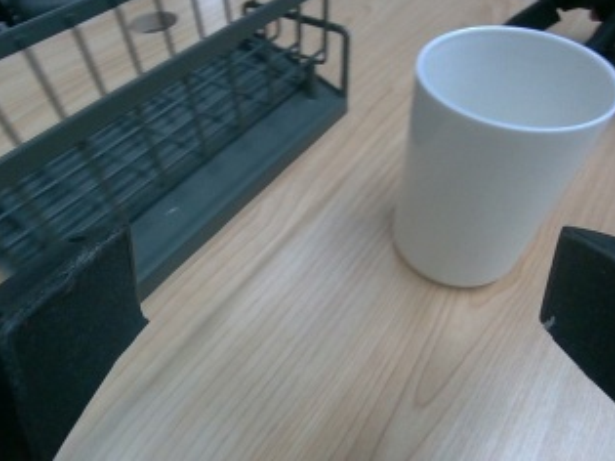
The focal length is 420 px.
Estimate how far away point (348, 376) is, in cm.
19.0
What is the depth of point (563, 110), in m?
0.18
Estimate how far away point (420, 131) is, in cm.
16.8
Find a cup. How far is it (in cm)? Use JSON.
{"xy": [500, 153], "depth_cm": 14.6}
